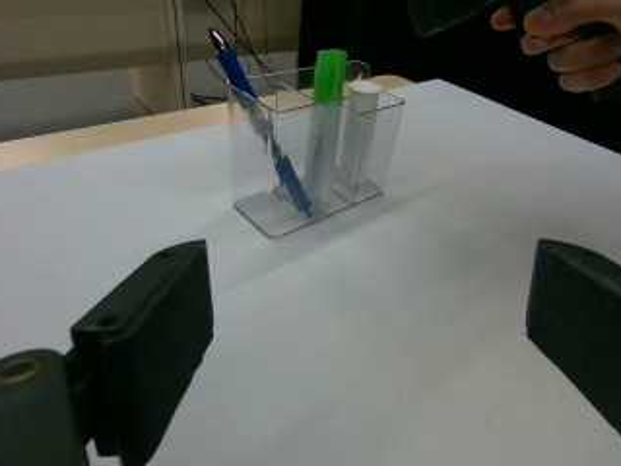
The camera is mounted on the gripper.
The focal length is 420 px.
Can you estimate how wide the holder seen at 288,123 actually is? (in inches) Answer in JSON.

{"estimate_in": 5.1}

